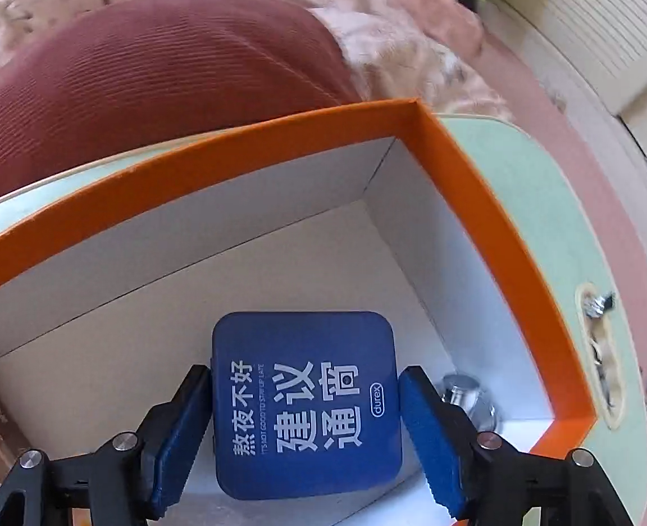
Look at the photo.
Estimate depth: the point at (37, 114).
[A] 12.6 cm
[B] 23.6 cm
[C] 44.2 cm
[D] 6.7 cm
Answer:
[A] 12.6 cm
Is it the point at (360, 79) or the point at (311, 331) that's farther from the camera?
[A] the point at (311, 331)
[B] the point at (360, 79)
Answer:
[B] the point at (360, 79)
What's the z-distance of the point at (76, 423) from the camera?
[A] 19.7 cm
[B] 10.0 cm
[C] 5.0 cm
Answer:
[B] 10.0 cm
